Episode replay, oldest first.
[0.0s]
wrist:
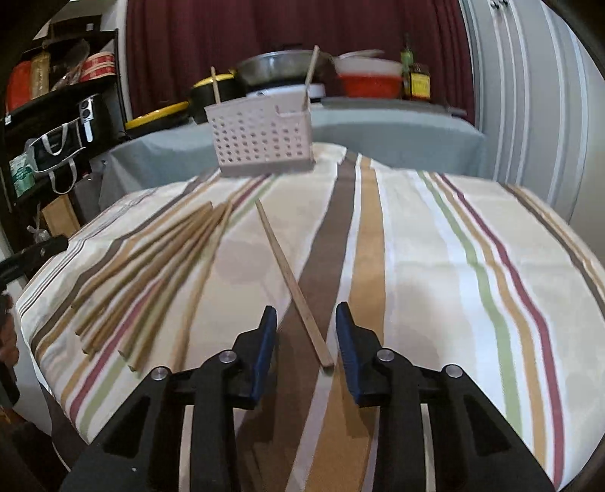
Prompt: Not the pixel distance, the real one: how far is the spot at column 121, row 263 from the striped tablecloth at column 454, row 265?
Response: Approximately 346 mm

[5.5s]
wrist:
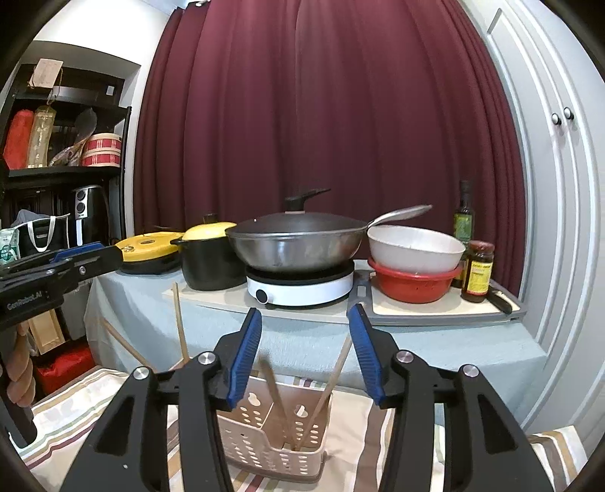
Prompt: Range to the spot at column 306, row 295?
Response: Approximately 445 mm

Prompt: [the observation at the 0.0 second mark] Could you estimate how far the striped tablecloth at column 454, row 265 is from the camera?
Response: Approximately 163 mm

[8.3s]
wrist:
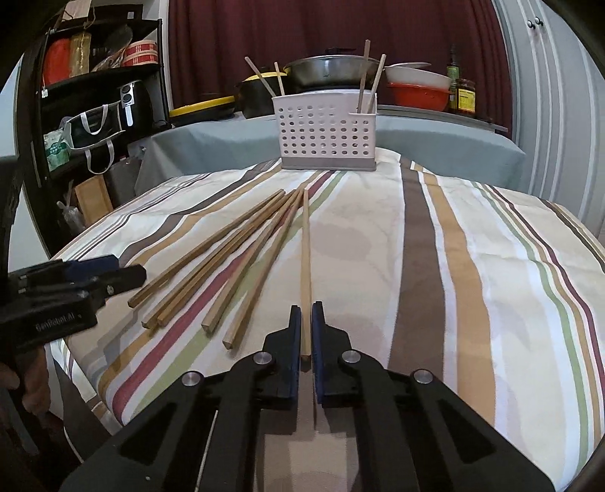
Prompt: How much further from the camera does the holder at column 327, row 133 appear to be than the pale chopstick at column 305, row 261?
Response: Approximately 188 mm

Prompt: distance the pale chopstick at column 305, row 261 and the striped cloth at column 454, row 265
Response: Approximately 120 mm

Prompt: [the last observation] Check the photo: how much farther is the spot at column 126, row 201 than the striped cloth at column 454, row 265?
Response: Approximately 680 mm

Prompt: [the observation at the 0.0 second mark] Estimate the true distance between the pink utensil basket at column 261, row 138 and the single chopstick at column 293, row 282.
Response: Approximately 298 mm

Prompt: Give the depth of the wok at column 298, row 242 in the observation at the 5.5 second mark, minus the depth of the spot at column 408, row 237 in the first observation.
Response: 205 mm

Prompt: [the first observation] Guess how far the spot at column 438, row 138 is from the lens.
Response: Approximately 435 mm

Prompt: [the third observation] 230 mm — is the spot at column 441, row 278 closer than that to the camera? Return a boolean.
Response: True

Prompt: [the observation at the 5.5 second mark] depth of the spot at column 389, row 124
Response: Approximately 721 mm

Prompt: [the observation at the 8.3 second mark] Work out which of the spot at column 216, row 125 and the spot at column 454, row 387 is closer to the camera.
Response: The spot at column 454, row 387

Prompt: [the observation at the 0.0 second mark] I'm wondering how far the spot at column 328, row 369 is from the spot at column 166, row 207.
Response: Approximately 372 mm

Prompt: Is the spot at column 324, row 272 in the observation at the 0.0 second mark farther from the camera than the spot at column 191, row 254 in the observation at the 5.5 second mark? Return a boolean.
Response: False

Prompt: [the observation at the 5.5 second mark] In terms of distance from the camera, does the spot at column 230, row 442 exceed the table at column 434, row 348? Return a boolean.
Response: False

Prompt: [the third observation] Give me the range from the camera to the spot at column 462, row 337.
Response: Approximately 104 mm

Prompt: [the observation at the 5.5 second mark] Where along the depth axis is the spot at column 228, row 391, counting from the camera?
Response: Approximately 66 mm

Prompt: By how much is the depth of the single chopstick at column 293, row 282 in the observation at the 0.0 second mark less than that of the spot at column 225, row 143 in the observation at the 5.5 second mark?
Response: 746 mm

